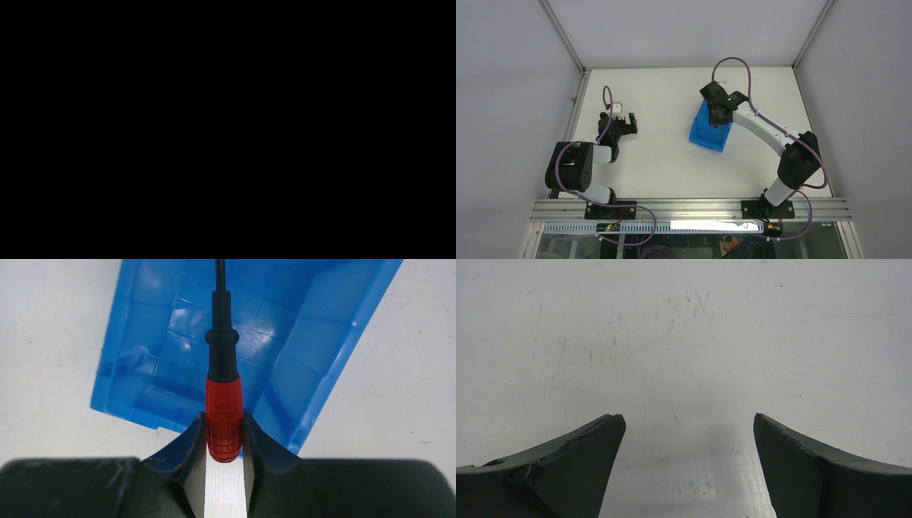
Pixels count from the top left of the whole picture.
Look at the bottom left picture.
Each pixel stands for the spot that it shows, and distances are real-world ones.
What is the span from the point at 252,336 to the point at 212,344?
14.2 cm

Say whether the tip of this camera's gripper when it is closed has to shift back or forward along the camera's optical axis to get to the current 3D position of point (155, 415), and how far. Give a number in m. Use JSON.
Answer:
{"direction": "forward", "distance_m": 0.073}

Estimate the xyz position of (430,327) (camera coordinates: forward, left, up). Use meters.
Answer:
(0.250, -0.219, 0.068)

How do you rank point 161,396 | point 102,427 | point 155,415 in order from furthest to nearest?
point 102,427 → point 161,396 → point 155,415

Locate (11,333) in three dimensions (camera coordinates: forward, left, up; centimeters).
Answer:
(24.0, 22.7, 6.0)

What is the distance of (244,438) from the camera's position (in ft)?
0.41

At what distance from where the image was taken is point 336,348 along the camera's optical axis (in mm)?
147

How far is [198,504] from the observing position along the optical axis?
9.2cm

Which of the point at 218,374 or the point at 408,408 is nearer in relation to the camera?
the point at 218,374

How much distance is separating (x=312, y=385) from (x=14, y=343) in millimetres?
300

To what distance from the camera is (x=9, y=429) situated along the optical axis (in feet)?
0.89

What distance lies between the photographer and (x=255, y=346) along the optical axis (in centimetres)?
25.3

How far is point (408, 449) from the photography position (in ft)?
0.98

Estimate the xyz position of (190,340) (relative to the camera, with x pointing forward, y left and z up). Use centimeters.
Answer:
(24.9, 4.0, 5.3)

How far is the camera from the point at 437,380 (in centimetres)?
27.0

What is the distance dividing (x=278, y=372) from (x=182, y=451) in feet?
0.57

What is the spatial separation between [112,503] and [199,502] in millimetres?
74

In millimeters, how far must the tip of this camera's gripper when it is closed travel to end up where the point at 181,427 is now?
90

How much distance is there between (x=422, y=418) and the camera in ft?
0.94

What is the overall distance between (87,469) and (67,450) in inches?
12.32

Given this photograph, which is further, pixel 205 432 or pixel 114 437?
pixel 114 437

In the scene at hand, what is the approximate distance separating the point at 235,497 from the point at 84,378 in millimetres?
238

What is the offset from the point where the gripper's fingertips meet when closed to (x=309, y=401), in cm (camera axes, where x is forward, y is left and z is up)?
(0.8, -5.7, 1.0)

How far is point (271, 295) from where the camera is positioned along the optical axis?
0.782 ft

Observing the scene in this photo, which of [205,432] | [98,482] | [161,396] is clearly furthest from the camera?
[161,396]

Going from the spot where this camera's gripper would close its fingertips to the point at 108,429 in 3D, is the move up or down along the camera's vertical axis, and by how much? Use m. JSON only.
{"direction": "down", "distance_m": 0.028}

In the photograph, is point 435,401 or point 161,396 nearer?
point 161,396
